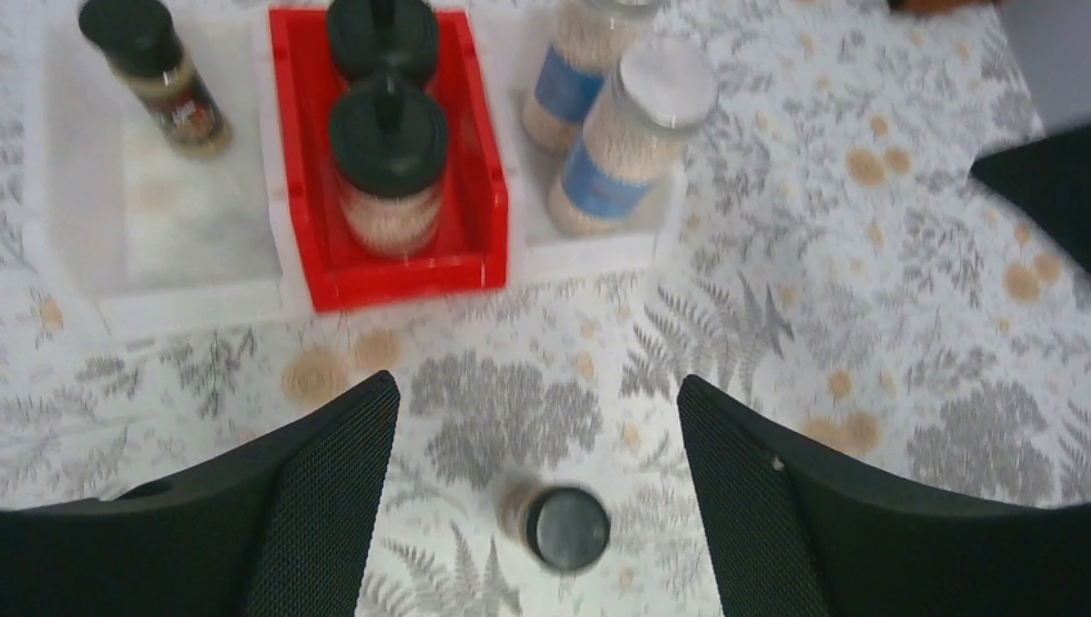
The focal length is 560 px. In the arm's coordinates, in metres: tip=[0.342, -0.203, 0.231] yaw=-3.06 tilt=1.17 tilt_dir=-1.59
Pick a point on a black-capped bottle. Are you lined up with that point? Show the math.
Black-capped bottle: at (380, 31)
Spot straight below the gripper: (464, 439)
Offset right in the picture ≈ -0.066 m
Offset up in the picture ≈ 0.208 m
Picture right, in the arm's axes = (cos(yaw), sin(yaw)) = (cos(-3.06), sin(-3.06)) = (-0.997, -0.082)
Picture up, in the arm's axes = (-sin(yaw), cos(yaw)) = (0.082, -0.997)
Move = offset right × picture right + offset up × picture up = -0.066 × (-0.997, -0.082) + 0.208 × (0.082, -0.997) = (0.083, -0.202) m
New position = tip + move = (0.342, -0.203) + (0.083, -0.202) = (0.425, -0.405) m
Length of the move = √(0.083² + (-0.202)²) = 0.218 m
Lined up (within 0.02 m)? 0.218 ≥ 0.02, so no
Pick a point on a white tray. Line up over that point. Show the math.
White tray: at (161, 238)
Spot straight below the gripper: (464, 439)
Offset right in the picture ≈ -0.201 m
Offset up in the picture ≈ 0.122 m
Picture right, in the arm's axes = (cos(yaw), sin(yaw)) = (cos(-3.06), sin(-3.06)) = (-0.997, -0.082)
Picture up, in the arm's axes = (-sin(yaw), cos(yaw)) = (0.082, -0.997)
Move = offset right × picture right + offset up × picture up = -0.201 × (-0.997, -0.082) + 0.122 × (0.082, -0.997) = (0.210, -0.105) m
New position = tip + move = (0.342, -0.203) + (0.210, -0.105) = (0.552, -0.308) m
Length of the move = √(0.210² + (-0.105)²) = 0.235 m
Lined up before the move (within 0.02 m)? 0.235 ≥ 0.02, so no
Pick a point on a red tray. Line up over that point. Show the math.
Red tray: at (354, 279)
Spot straight below the gripper: (464, 439)
Offset right in the picture ≈ -0.074 m
Offset up in the picture ≈ 0.089 m
Picture right, in the arm's axes = (cos(yaw), sin(yaw)) = (cos(-3.06), sin(-3.06)) = (-0.997, -0.082)
Picture up, in the arm's axes = (-sin(yaw), cos(yaw)) = (0.082, -0.997)
Move = offset right × picture right + offset up × picture up = -0.074 × (-0.997, -0.082) + 0.089 × (0.082, -0.997) = (0.081, -0.083) m
New position = tip + move = (0.342, -0.203) + (0.081, -0.083) = (0.423, -0.286) m
Length of the move = √(0.081² + (-0.083)²) = 0.116 m
Lined up before the move (within 0.02 m)? 0.116 ≥ 0.02, so no
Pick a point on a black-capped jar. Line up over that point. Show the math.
Black-capped jar: at (387, 122)
Spot straight below the gripper: (464, 439)
Offset right in the picture ≈ -0.056 m
Offset up in the picture ≈ 0.146 m
Picture right, in the arm's axes = (cos(yaw), sin(yaw)) = (cos(-3.06), sin(-3.06)) = (-0.997, -0.082)
Picture up, in the arm's axes = (-sin(yaw), cos(yaw)) = (0.082, -0.997)
Move = offset right × picture right + offset up × picture up = -0.056 × (-0.997, -0.082) + 0.146 × (0.082, -0.997) = (0.068, -0.141) m
New position = tip + move = (0.342, -0.203) + (0.068, -0.141) = (0.410, -0.344) m
Length of the move = √(0.068² + (-0.141)²) = 0.157 m
Lined up before the move (within 0.02 m)? 0.157 ≥ 0.02, so no
